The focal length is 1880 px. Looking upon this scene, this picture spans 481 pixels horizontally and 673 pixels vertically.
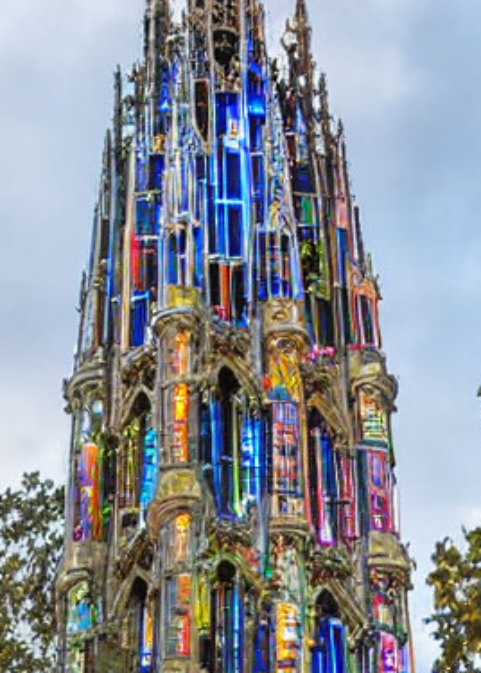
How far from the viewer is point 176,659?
3183cm

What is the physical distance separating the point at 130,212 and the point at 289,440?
7653 mm

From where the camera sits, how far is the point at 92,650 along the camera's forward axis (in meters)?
34.5

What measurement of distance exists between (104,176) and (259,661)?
1397 cm

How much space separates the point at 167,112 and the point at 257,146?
7.29 feet

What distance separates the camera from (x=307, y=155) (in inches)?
1682

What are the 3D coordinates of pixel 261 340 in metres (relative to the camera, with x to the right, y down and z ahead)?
(0.41, 0.07, 37.08)

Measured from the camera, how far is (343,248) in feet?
134

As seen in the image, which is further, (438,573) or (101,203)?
(101,203)

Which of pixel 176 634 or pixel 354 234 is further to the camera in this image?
pixel 354 234

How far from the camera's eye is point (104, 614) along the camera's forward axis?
114 feet

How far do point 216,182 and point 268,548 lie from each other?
939cm

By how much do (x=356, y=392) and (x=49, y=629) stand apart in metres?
7.87

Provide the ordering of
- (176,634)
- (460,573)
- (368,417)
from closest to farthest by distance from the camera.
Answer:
(460,573)
(176,634)
(368,417)

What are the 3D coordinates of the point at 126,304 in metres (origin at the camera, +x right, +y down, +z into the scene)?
(-2.35, -0.66, 39.04)

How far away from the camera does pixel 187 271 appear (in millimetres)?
37588

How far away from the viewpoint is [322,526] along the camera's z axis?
35874 mm

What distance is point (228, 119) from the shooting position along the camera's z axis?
41566mm

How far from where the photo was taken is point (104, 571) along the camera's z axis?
35.5 meters

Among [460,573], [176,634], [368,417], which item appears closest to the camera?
[460,573]

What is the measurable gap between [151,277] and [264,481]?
20.4 feet

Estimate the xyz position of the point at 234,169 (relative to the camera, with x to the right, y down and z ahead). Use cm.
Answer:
(-13, -354, 4057)

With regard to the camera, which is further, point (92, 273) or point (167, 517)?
point (92, 273)
